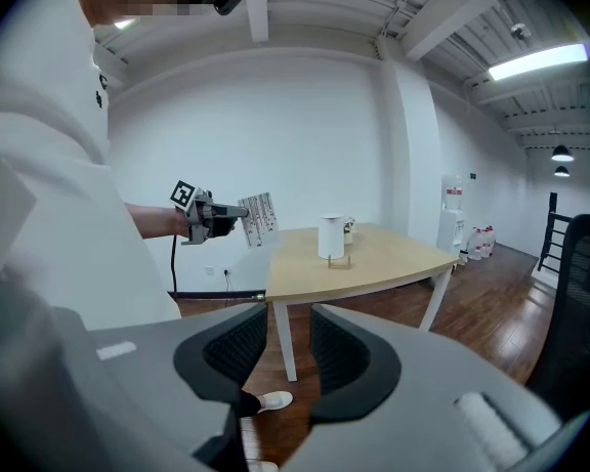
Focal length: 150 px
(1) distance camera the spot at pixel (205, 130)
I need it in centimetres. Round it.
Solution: 112cm
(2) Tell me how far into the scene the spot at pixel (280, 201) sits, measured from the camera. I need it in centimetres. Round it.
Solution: 135cm
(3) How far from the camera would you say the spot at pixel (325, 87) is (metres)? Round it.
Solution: 1.10m
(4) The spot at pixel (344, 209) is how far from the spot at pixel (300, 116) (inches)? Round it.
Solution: 38in
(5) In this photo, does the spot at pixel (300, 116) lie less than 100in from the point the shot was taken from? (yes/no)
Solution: Yes
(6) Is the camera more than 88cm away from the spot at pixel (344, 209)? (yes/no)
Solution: Yes
